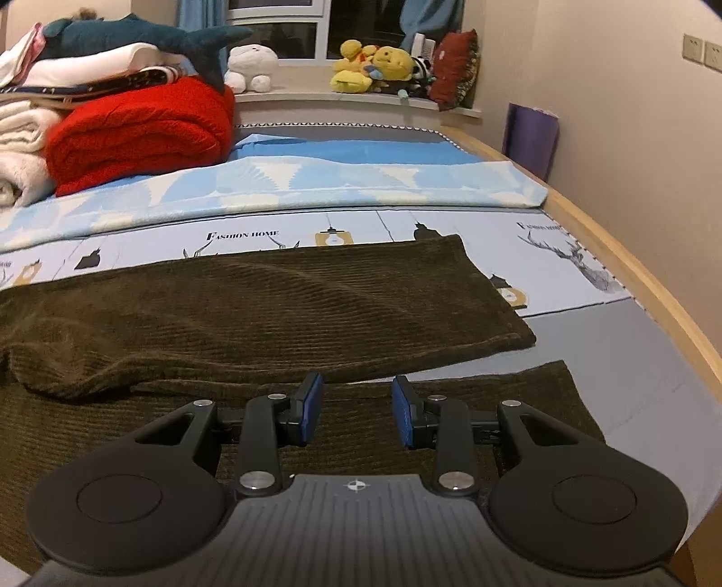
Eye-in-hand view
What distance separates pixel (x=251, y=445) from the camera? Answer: Its depth is about 6.8cm.
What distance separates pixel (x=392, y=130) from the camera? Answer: Its depth is about 118.9cm.
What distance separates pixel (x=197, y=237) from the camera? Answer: Its depth is about 51.6cm.
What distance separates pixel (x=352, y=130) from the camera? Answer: Its depth is about 112.8cm.
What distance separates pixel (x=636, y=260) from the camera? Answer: Its depth is about 50.2cm.
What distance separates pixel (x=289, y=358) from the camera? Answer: Its depth is about 33.2cm.
